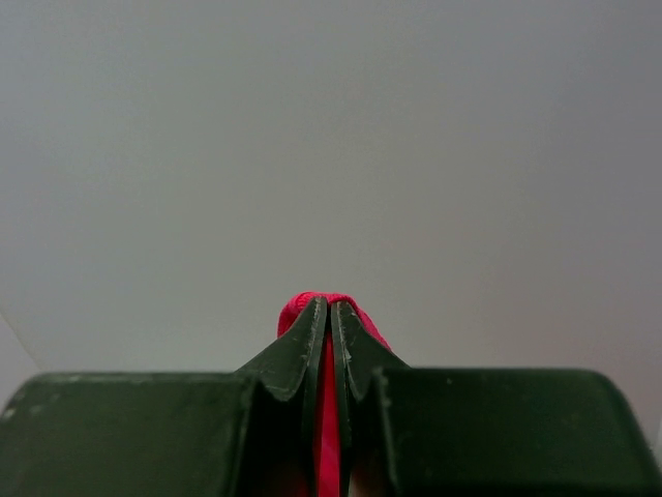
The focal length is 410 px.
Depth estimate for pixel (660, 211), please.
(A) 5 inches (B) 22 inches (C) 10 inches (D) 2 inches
B
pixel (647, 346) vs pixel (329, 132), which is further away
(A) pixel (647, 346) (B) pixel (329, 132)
A
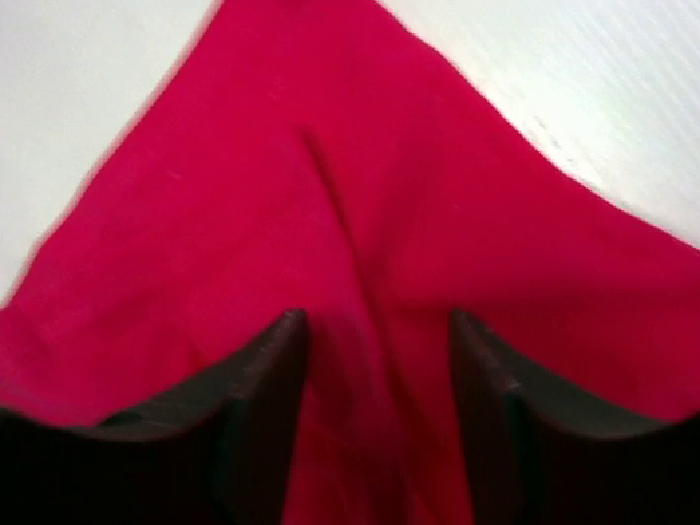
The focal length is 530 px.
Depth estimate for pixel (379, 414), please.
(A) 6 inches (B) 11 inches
A
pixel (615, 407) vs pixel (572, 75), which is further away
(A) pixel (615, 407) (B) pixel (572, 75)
B
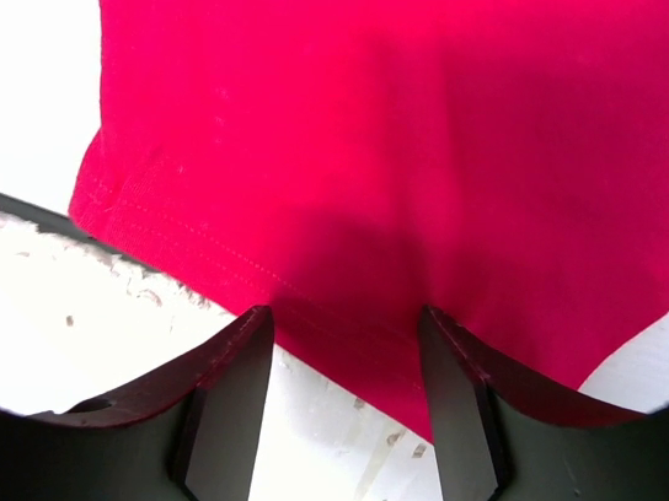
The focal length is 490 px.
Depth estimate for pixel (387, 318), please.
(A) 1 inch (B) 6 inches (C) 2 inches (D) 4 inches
B
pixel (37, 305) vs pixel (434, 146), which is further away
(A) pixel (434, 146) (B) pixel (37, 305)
B
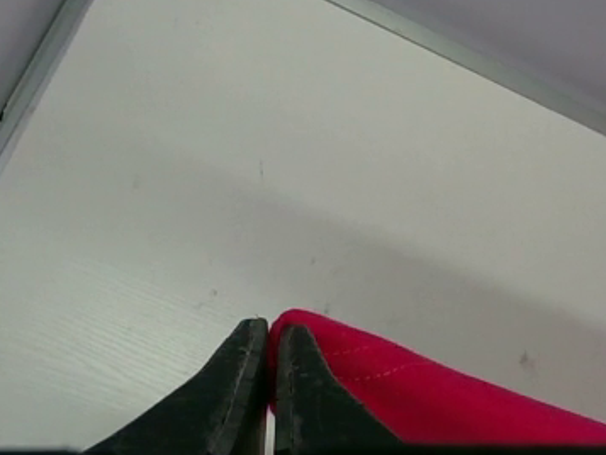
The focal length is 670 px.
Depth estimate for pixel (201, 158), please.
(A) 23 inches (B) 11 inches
A
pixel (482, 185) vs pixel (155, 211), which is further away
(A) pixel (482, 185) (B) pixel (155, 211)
A
